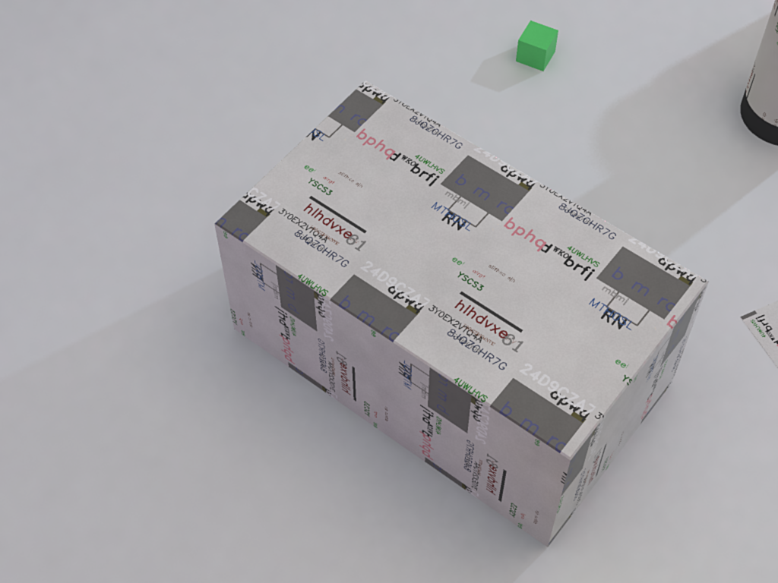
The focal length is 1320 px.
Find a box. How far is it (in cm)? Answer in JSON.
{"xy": [457, 305], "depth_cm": 57.2}
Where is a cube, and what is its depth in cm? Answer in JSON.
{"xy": [536, 45], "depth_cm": 75.9}
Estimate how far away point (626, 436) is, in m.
0.627
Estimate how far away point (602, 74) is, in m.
0.771
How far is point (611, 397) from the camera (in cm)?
54.7
